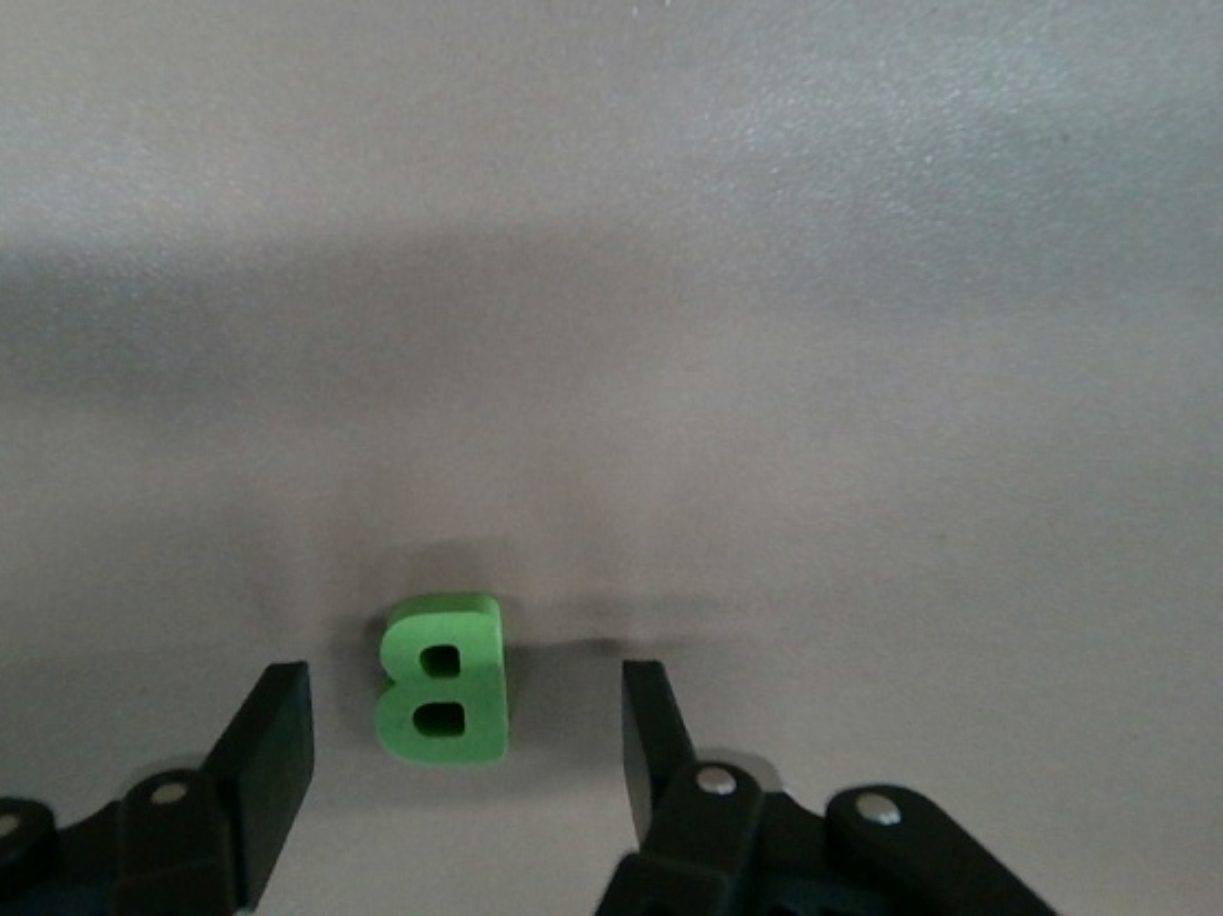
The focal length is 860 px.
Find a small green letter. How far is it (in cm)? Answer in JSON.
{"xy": [443, 715], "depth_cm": 16.3}
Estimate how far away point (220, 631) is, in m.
0.166
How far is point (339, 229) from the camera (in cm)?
15.0
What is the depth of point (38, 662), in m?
0.169
